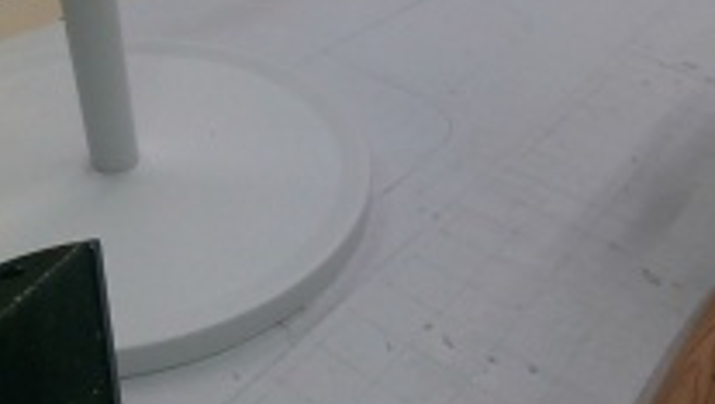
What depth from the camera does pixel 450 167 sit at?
1.122 ft

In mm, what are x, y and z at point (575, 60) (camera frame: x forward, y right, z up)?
(437, 128, 83)

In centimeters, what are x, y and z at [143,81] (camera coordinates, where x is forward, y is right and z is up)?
(36.4, -10.1, 5.7)

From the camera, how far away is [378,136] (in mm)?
359

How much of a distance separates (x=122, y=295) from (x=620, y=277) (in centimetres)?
18.5

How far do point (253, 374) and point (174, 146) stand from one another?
0.399 ft

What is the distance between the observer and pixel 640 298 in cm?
28.1

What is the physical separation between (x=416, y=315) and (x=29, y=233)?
142mm

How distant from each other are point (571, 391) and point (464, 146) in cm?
14.5

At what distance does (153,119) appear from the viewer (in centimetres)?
33.8

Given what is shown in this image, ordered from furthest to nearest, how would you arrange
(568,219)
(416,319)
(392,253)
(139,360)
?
1. (568,219)
2. (392,253)
3. (416,319)
4. (139,360)

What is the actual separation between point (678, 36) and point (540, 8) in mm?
90

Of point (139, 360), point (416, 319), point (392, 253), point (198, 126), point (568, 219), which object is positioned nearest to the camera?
point (139, 360)

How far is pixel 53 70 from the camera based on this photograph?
0.37m

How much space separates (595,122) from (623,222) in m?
0.08

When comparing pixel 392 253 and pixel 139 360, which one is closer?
pixel 139 360

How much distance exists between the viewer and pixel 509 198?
326mm

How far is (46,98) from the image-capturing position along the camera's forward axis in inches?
13.60

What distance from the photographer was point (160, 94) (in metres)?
0.36

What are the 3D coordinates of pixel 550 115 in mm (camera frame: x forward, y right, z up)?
(385, 100, 44)

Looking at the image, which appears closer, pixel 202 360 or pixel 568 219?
pixel 202 360

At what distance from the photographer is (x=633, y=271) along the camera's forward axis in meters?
0.29
